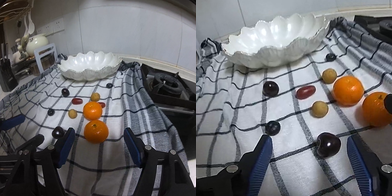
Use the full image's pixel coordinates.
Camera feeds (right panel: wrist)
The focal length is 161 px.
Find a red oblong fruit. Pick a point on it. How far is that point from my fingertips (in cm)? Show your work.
Where the fingertips would meet: pixel (308, 138), depth ~ 13.1 cm
Red oblong fruit: pixel (305, 92), depth ~ 25.7 cm
Ahead = object depth - fingertip depth = 25.7 - 13.1 = 12.6 cm
Right of the fingertips ~ -0.6 cm
Down from the fingertips ~ -4.1 cm
Total distance = sqrt(ahead**2 + right**2 + down**2) = sqrt(12.6**2 + (-0.6)**2 + (-4.1)**2) = 13.3 cm
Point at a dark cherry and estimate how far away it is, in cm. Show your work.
Location: (328, 145)
Edge pixels: (328, 132), (329, 157)
Apparent size = sqrt((329 - 328)**2 + (157 - 132)**2) = 25 px
Real size ~ 2.8 cm
Depth = focal length * real size / apparent size = 161 * 2.8 / 25 = 18.0 cm
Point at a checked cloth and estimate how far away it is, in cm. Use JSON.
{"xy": [301, 183], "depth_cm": 15.6}
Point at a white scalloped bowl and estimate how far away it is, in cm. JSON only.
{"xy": [269, 55], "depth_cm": 29.2}
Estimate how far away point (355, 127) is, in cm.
20.2
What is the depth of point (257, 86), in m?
0.31
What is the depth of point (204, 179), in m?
0.07
